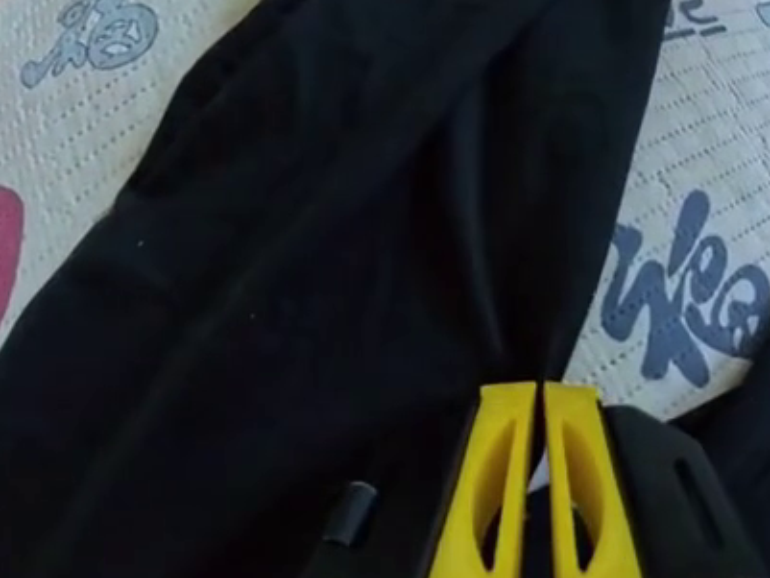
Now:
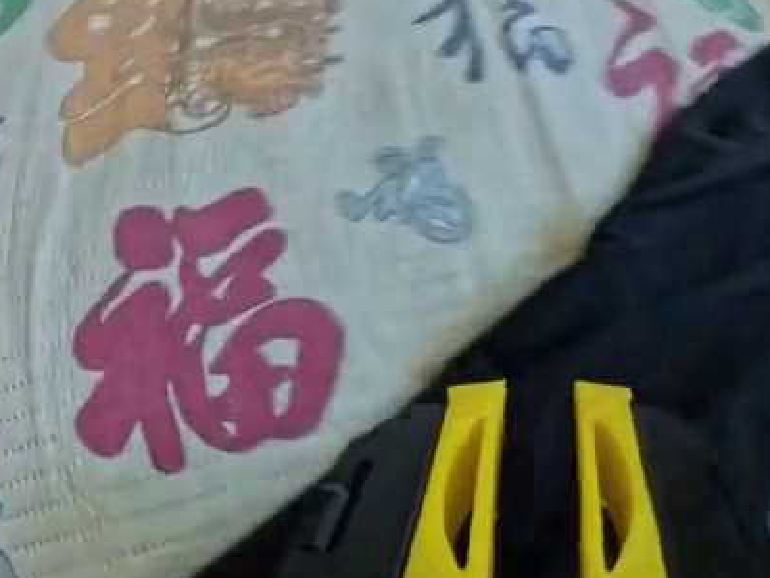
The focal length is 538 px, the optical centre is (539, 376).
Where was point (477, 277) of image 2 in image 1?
[157, 85]
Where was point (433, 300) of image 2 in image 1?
[106, 130]
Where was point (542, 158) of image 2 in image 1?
out of view
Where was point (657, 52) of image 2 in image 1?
out of view
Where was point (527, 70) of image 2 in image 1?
out of view
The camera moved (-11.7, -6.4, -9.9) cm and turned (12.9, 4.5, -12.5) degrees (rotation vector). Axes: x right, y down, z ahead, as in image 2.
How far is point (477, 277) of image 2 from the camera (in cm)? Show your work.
Match in image 1: (157, 85)
Lens distortion: too large to triangulate
Depth by eye ~ 28.9 cm
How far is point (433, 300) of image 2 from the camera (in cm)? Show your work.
Match in image 1: (106, 130)
Lens distortion: too large to triangulate
Depth by eye ~ 27.6 cm
